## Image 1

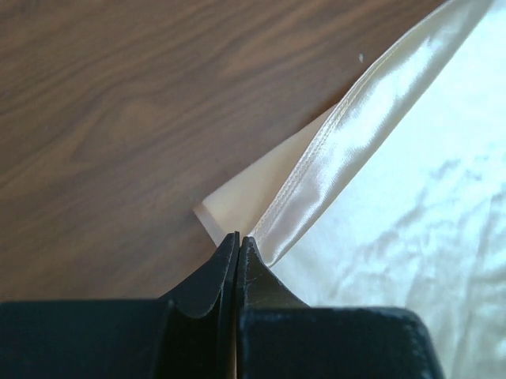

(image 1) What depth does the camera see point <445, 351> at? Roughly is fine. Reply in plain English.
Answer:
Relative to the camera, point <445, 351> sits at a depth of 266 millimeters.
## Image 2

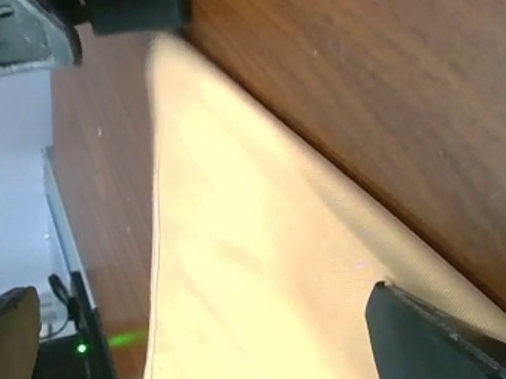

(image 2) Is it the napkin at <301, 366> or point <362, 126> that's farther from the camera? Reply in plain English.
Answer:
Measured from the camera, the farther of the napkin at <301, 366> and point <362, 126> is the napkin at <301, 366>.
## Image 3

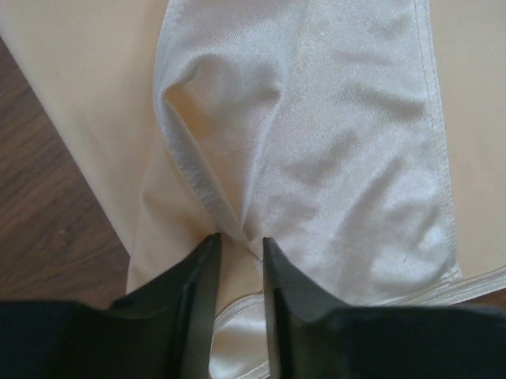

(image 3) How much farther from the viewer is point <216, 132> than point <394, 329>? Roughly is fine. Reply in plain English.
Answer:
Along the optical axis, point <216, 132> lies beyond point <394, 329> by 106 millimeters.
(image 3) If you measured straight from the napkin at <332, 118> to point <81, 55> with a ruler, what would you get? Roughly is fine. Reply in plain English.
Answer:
The distance of the napkin at <332, 118> from point <81, 55> is about 112 millimeters.
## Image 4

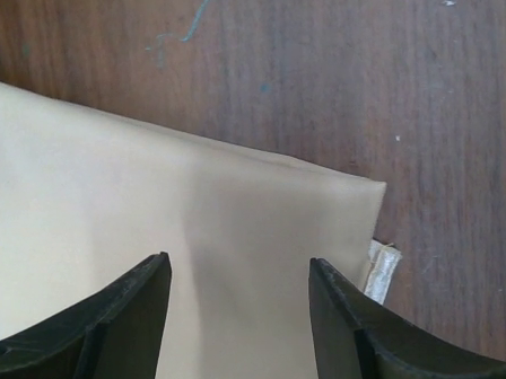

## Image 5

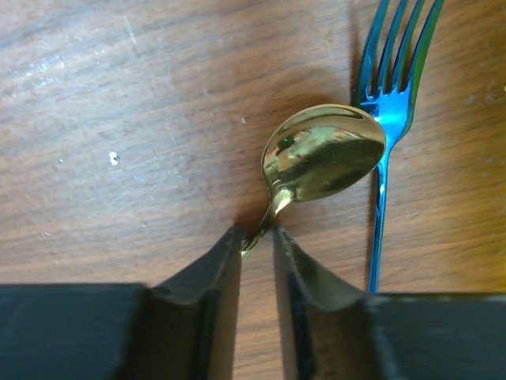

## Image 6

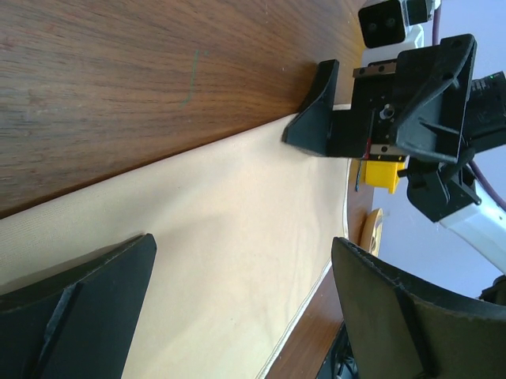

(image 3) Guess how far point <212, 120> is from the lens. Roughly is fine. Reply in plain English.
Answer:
Measured from the camera, point <212, 120> is 136 millimeters away.
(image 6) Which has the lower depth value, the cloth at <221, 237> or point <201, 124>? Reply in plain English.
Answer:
Checking the cloth at <221, 237> against point <201, 124>, the one with less depth is point <201, 124>.
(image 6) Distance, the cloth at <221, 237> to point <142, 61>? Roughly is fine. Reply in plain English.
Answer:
Point <142, 61> lies at a distance from the cloth at <221, 237> of about 118 millimeters.
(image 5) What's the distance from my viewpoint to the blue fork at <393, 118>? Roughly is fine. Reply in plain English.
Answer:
The blue fork at <393, 118> is at a depth of 118 millimeters.
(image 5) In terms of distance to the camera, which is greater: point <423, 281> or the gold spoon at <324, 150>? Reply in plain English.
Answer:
Of point <423, 281> and the gold spoon at <324, 150>, the more distant from the viewpoint is point <423, 281>.
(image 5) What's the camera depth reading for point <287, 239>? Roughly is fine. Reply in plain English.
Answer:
Point <287, 239> has a depth from the camera of 124 millimeters.
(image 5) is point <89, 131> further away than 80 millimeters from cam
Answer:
yes
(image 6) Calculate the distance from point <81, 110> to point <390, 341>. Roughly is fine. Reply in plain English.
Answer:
Between point <81, 110> and point <390, 341>, the distance is 131 millimeters.
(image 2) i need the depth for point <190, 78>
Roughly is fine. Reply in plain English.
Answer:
The scene depth at point <190, 78> is 252 millimeters.
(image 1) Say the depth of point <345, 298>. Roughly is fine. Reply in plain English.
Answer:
Point <345, 298> sits 256 millimeters from the camera.
